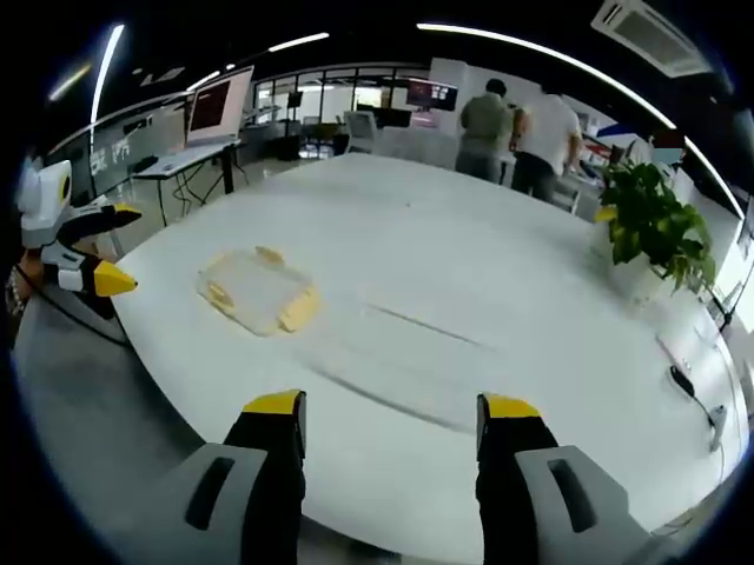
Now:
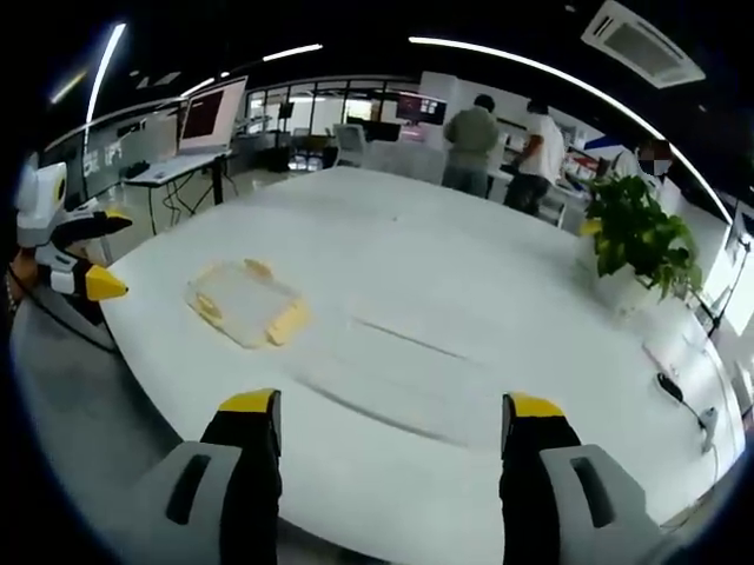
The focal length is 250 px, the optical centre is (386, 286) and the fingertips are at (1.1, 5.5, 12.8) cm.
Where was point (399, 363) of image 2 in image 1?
[413, 349]
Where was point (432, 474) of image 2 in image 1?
[443, 463]
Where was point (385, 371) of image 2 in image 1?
[399, 357]
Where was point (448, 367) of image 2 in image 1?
[460, 353]
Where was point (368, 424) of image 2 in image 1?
[381, 412]
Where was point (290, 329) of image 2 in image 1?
[303, 316]
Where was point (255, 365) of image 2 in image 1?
[267, 353]
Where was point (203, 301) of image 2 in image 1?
[214, 290]
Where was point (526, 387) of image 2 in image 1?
[532, 378]
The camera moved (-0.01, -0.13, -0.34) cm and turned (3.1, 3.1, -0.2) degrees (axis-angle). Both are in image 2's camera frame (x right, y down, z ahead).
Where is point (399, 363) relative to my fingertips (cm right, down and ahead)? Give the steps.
Match in image 1: (413, 349)
Lens distortion: small
With the camera's turn undone = (413, 349) rotated by (-3.1, -3.1, 0.2) degrees = (399, 363)
Disparity in x = 399 - 399 = 0 px, too small to triangulate
Estimated depth ~ 26.1 cm
Right of the camera ~ 1.4 cm
Down from the camera ~ 8.3 cm
From the fingertips = (right, down, depth) - fingertips = (1.4, 8.3, 26.1) - (1.1, 5.5, 12.8) = (0.3, 2.8, 13.3) cm
Between the fingers? no
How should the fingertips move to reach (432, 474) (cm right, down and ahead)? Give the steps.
Match in image 1: (443, 463)
Lens distortion: too large to triangulate
Estimated depth ~ 16.3 cm
Right of the camera ~ 3.9 cm
Down from the camera ~ 15.8 cm
From the fingertips = (right, down, depth) - fingertips = (3.9, 15.8, 16.3) - (1.1, 5.5, 12.8) = (2.8, 10.3, 3.5) cm
Between the fingers? no
